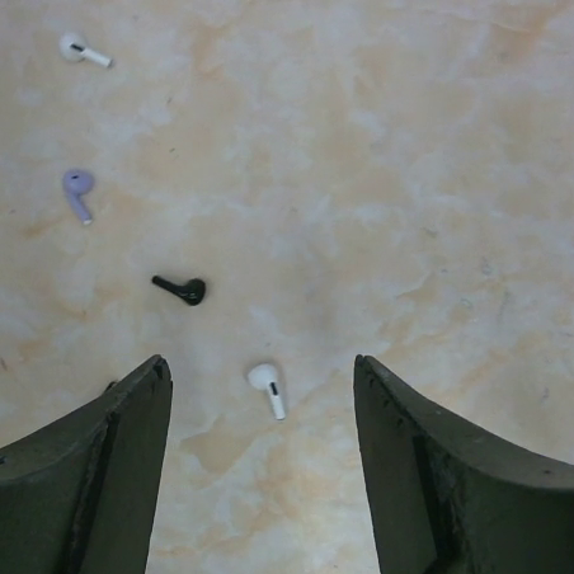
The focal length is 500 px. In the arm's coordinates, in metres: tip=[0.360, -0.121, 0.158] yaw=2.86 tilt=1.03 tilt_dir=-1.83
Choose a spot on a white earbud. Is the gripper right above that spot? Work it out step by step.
White earbud: pixel (263, 377)
Going straight down, the gripper lands at: (272, 377)
Error right in the picture ≈ -0.005 m
Error up in the picture ≈ 0.000 m
Picture right, in the arm's axes = (cos(yaw), sin(yaw)) = (cos(2.86), sin(2.86)) = (-0.961, 0.278)
Picture up, in the arm's axes = (-sin(yaw), cos(yaw)) = (-0.278, -0.961)
Move = error right × picture right + error up × picture up = -0.005 × (-0.961, 0.278) + 0.000 × (-0.278, -0.961) = (0.005, -0.001) m
Target = tip + move = (0.360, -0.121) + (0.005, -0.001) = (0.365, -0.122) m
Length of the move = √(0.005² + (-0.001)²) = 0.005 m
Lined up (within 0.02 m)? 0.005 < 0.02, so yes
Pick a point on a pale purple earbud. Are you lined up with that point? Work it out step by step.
Pale purple earbud: pixel (78, 180)
Going straight down, the gripper lands at: (272, 377)
Error right in the picture ≈ -0.117 m
Error up in the picture ≈ 0.116 m
Picture right, in the arm's axes = (cos(yaw), sin(yaw)) = (cos(2.86), sin(2.86)) = (-0.961, 0.278)
Picture up, in the arm's axes = (-sin(yaw), cos(yaw)) = (-0.278, -0.961)
Move = error right × picture right + error up × picture up = -0.117 × (-0.961, 0.278) + 0.116 × (-0.278, -0.961) = (0.080, -0.144) m
Target = tip + move = (0.360, -0.121) + (0.080, -0.144) = (0.440, -0.265) m
Length of the move = √(0.080² + (-0.144)²) = 0.165 m
Lined up (within 0.02 m)? 0.165 ≥ 0.02, so no
